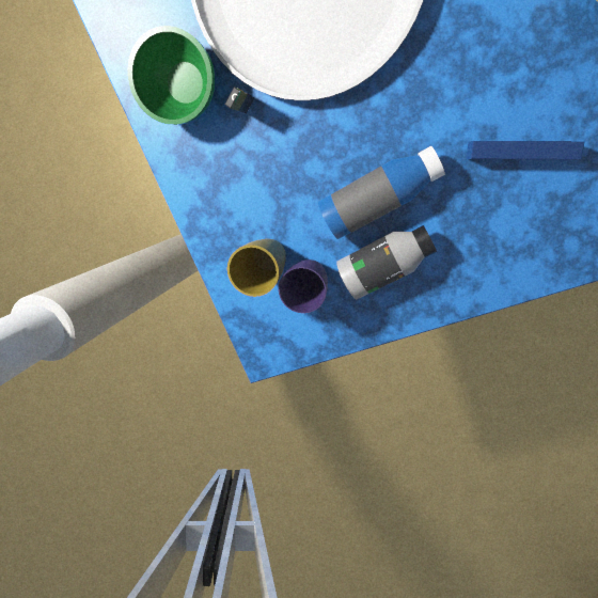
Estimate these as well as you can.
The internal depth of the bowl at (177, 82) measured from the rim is 36 millimetres.
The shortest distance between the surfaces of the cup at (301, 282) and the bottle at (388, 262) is 14 millimetres.
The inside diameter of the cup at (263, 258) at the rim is 47 millimetres.
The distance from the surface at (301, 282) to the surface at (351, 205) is 111 millimetres.
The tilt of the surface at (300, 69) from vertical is 90 deg.
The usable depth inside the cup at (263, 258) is 69 millimetres.
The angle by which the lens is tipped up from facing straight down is 20 deg.
